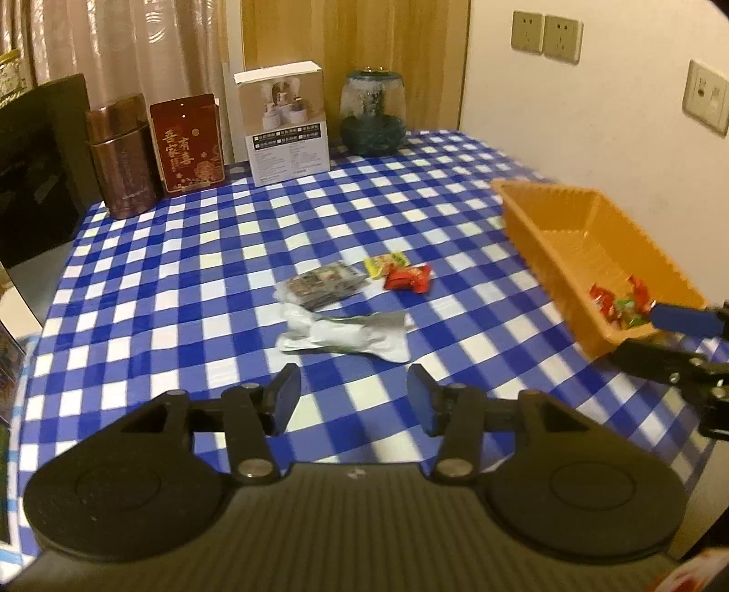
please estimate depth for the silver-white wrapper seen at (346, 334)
Around 28.3 cm.
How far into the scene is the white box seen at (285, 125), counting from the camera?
48.0 cm or so.
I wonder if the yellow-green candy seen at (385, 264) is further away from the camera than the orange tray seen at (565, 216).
No.
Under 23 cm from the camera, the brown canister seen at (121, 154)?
No.
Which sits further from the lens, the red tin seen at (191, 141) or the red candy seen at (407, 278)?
The red tin is deeper.
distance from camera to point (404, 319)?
I'd say 29.7 cm.
